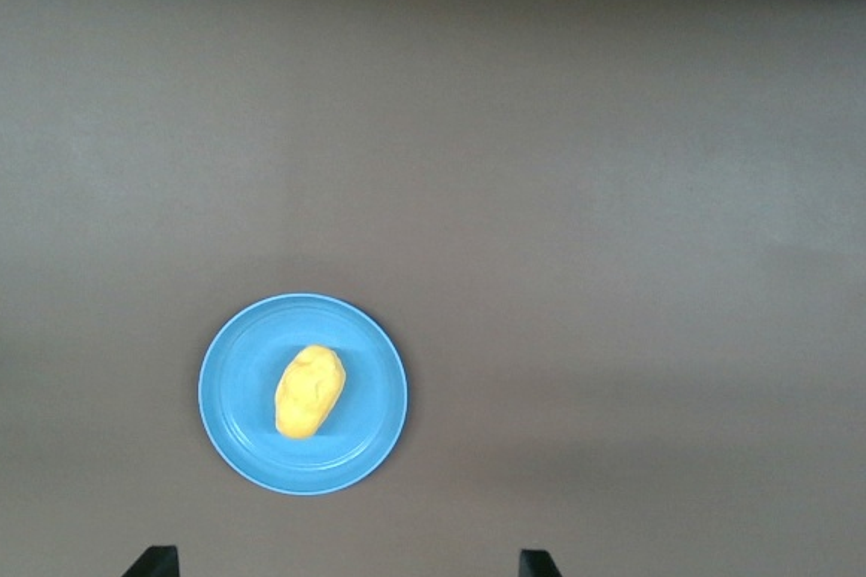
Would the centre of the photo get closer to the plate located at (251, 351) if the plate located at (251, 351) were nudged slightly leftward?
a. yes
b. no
b. no
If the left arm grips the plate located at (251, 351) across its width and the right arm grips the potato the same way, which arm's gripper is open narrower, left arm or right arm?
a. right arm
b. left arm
a. right arm
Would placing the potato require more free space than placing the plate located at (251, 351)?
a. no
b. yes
a. no
